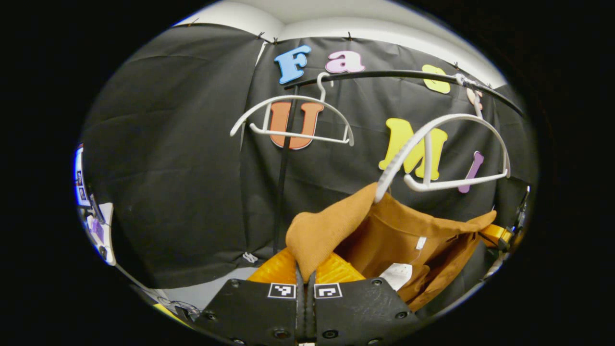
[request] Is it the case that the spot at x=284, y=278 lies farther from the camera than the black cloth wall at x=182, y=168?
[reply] nope
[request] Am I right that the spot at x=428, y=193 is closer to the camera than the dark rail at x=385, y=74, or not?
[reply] nope
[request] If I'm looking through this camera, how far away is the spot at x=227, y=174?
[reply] approx. 79.9 cm
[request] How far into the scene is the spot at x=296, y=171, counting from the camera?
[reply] approx. 79.3 cm
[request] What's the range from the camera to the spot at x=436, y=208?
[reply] approx. 59.7 cm
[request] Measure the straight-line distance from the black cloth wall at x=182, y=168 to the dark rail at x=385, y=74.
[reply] approx. 88.5 cm
